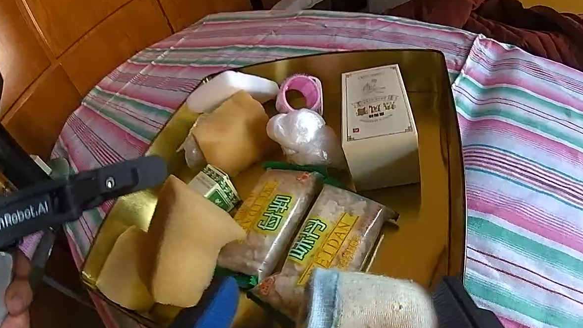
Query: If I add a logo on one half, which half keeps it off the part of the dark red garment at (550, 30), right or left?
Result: left
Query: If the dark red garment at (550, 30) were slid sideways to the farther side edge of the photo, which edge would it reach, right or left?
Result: left
